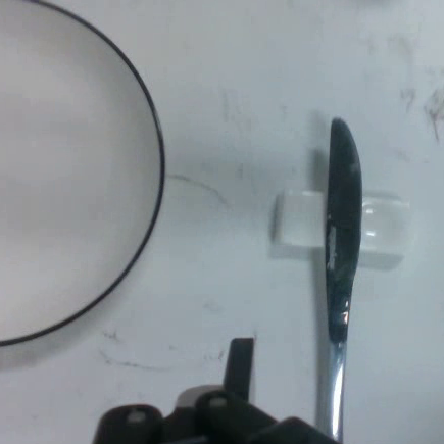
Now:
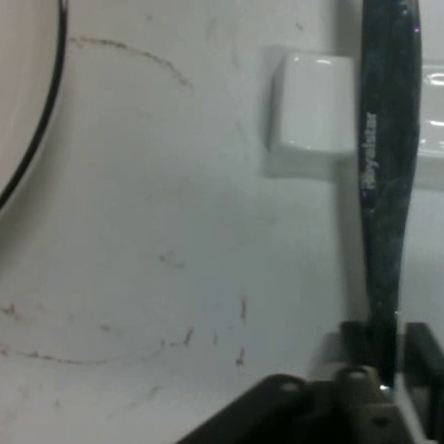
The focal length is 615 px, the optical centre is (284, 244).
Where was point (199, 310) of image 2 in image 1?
[228, 339]
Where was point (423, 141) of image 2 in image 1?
[363, 242]
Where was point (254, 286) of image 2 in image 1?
[262, 324]
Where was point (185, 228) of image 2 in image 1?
[221, 288]
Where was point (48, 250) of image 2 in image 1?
[138, 300]
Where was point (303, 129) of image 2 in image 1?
[294, 233]
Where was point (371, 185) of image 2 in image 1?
[332, 267]
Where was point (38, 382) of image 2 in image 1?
[128, 380]
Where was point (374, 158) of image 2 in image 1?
[334, 251]
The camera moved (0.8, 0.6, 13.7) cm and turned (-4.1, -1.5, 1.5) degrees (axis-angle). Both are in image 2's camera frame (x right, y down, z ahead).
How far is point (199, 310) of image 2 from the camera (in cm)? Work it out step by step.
In image 1: (228, 339)
Lens distortion: small
With the camera's turn undone = (228, 339) rotated by (4.1, 1.5, -1.5) degrees = (247, 295)
Disparity in x = 247 - 199 = 48 px
Pixels from centre = 247 - 284 = -37 px
Depth = (focal length · move right - pixels from centre · move ahead) / disparity = (615 · 0.8 - (-37) · 13.7) / 48 = (492 - (-506.9)) / 48 = 998.9 / 48 = 20.8 cm
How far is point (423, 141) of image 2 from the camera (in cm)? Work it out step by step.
In image 1: (363, 242)
Lens distortion: small
With the camera's turn undone = (363, 242) rotated by (4.1, 1.5, -1.5) degrees = (379, 196)
Disparity in y = 196 - 141 = 55 px
Pixels from centre = 196 - 244 = -48 px
Depth = (focal length · move down - pixels from centre · move ahead) / disparity = (615 · 0.6 - (-48) · 13.7) / 55 = (369 - (-657.6)) / 55 = 1026.6 / 55 = 18.7 cm
